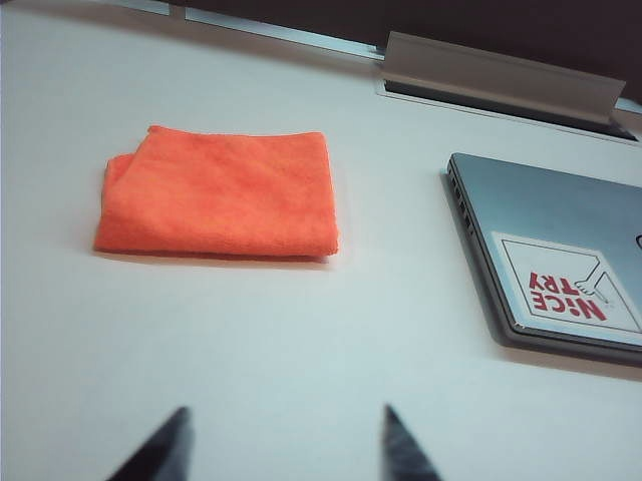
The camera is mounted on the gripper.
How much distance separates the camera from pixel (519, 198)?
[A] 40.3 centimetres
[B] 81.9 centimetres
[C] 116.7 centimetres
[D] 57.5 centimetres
[A] 40.3 centimetres
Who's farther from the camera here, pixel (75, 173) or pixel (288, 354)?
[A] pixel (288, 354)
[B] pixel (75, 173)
[B] pixel (75, 173)
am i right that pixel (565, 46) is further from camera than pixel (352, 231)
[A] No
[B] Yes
[B] Yes
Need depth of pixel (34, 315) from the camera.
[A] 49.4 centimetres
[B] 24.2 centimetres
[B] 24.2 centimetres
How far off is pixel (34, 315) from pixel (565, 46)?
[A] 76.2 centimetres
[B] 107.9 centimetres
[A] 76.2 centimetres
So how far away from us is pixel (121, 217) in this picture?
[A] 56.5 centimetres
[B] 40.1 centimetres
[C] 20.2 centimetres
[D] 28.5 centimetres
[D] 28.5 centimetres
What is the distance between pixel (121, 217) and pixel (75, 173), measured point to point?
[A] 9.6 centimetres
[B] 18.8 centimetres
[A] 9.6 centimetres
